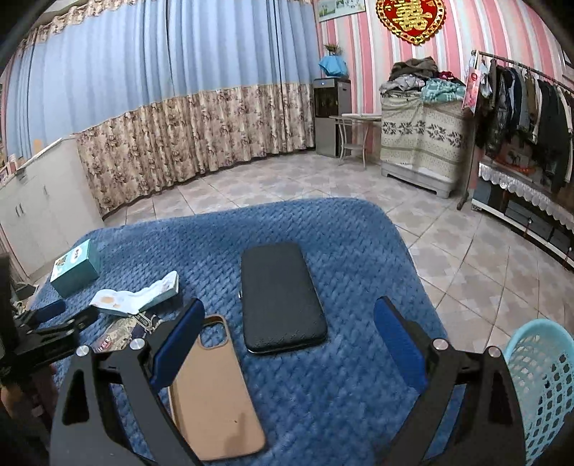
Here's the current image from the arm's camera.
Question: depth check: pixel (400, 323) beyond pixel (395, 161)? (yes/no)
Answer: No.

Question: depth check: pixel (262, 199) beyond pixel (170, 169)? (yes/no)
Answer: No.

Question: depth check: pixel (228, 95) beyond pixel (159, 132)? (yes/no)
Answer: Yes.

Question: Looking at this photo, what's the depth of pixel (371, 54) (m)? Just the number.
Answer: 1.75

